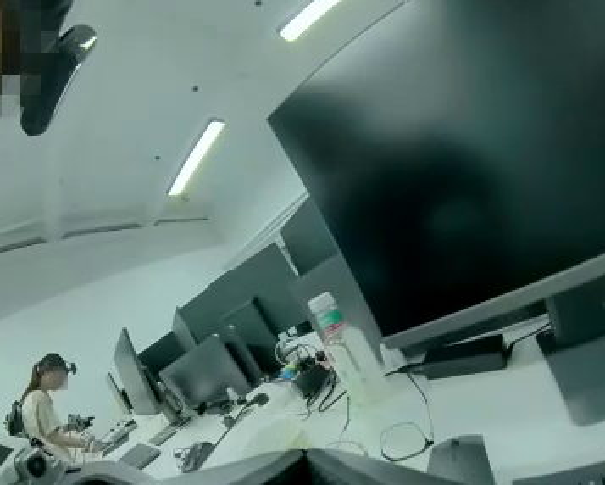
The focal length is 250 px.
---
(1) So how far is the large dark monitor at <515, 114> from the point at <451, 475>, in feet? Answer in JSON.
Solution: {"answer_ft": 1.0}
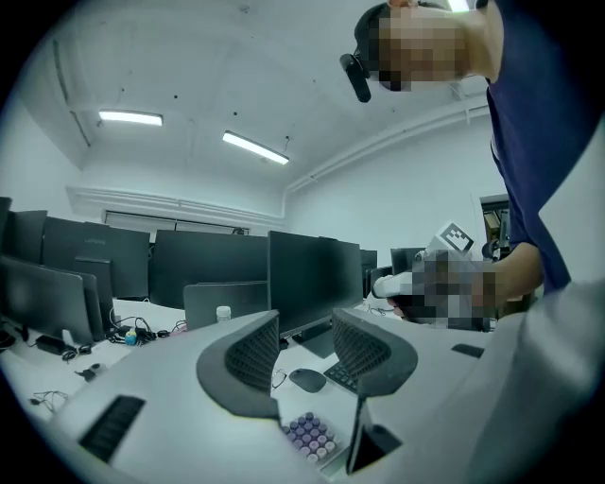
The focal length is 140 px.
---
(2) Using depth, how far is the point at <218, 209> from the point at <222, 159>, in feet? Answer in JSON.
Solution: {"answer_ft": 4.3}
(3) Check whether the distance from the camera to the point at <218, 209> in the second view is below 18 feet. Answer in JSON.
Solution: {"answer": true}
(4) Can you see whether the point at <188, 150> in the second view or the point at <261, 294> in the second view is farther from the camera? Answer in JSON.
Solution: {"answer": "point at <188, 150> in the second view"}
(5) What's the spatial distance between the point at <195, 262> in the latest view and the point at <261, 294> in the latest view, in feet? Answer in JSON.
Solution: {"answer_ft": 1.2}
